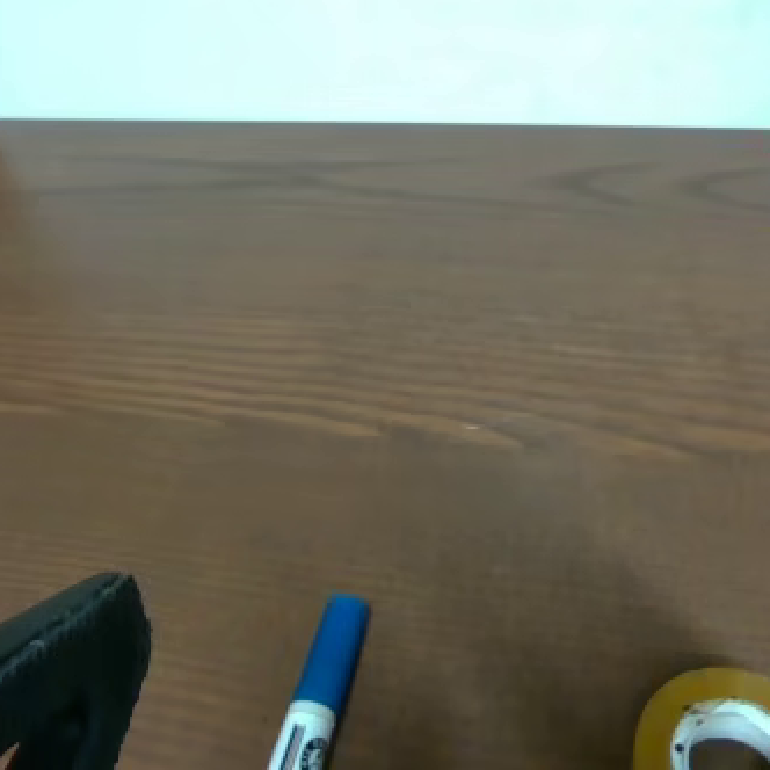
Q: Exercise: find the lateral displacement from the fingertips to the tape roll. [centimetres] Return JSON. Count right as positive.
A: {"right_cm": 7.0}
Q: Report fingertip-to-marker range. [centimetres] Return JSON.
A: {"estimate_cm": 16.2}
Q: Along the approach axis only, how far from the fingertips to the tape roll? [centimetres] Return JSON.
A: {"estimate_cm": 8.1}
